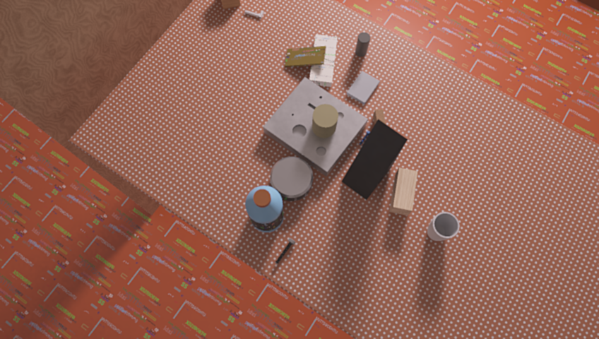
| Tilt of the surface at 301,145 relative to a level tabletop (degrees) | 0° |
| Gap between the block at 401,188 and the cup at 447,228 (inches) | 1.6 in |
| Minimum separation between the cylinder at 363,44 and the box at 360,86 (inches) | 1.6 in |
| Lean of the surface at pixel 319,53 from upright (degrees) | 71° |
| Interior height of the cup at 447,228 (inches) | 2.5 in |
